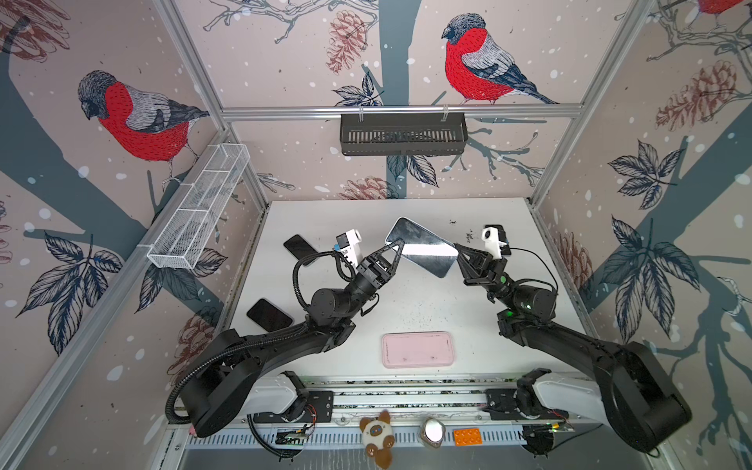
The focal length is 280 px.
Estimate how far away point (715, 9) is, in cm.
57.7
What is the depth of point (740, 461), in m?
0.547
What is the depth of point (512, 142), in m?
1.087
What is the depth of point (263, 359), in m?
0.455
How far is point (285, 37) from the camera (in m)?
0.827
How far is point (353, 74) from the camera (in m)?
0.904
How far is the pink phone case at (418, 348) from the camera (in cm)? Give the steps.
Actual size ~ 20.5 cm
Endpoints: (382, 350), (453, 347)
Apparent size = sqrt((453 - 382)**2 + (350 - 347)**2) = 71 px
Distance from the camera = focal length * actual size / apparent size = 280 * 20.5 / 71 = 80.8 cm
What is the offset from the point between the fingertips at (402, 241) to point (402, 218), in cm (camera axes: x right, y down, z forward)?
0.0, -4.8, -0.1
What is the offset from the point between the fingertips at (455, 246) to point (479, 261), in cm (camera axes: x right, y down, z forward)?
5.5, 3.3, 0.1
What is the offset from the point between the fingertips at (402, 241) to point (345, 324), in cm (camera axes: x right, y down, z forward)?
-12.2, 17.8, 0.0
